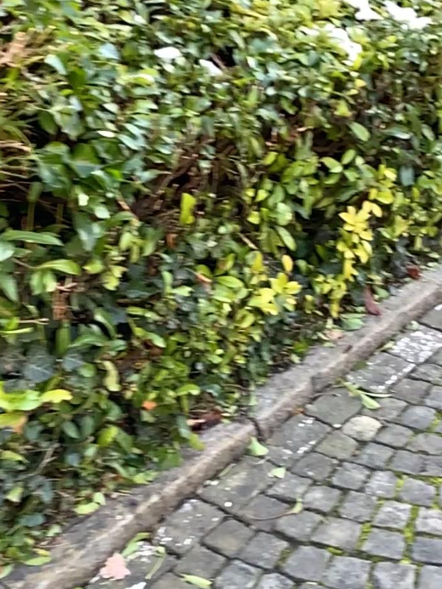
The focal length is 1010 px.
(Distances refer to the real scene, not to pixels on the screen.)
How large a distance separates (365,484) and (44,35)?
1.28 m

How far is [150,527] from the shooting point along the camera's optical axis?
2.34 meters

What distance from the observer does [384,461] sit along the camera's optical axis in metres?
2.52

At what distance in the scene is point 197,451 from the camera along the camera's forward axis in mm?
2550

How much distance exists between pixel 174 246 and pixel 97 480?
598 mm

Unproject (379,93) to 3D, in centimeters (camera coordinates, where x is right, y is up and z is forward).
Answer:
(49, 63, 313)

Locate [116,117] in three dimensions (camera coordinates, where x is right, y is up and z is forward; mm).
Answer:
(-245, 417, 2365)

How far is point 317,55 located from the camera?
2.84 m

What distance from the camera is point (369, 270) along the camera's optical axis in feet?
10.4

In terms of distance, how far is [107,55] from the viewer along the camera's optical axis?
2.38 metres

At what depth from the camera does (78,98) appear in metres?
2.29

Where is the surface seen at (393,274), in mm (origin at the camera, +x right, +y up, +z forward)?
(568, 65, 3304)

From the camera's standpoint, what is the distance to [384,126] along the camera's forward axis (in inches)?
124

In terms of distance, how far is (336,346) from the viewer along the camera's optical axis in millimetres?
3001

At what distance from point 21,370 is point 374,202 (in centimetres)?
139
